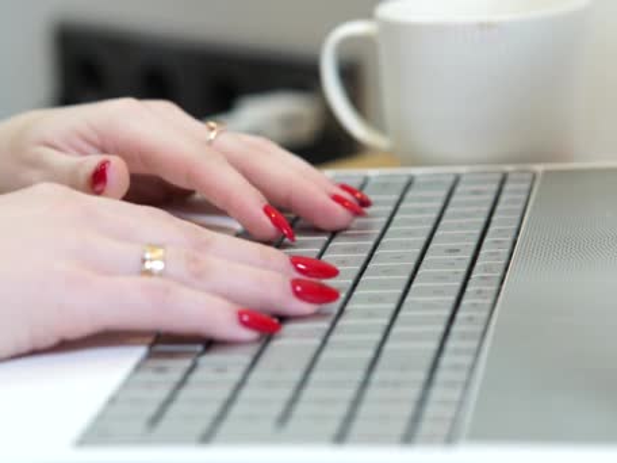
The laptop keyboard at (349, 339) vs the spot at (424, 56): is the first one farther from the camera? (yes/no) No
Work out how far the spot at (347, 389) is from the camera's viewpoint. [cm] 66.7 cm
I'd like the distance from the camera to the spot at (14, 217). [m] 0.758 m
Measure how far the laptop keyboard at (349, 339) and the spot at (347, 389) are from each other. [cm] 4.5 cm
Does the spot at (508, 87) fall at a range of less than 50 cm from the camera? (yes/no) No
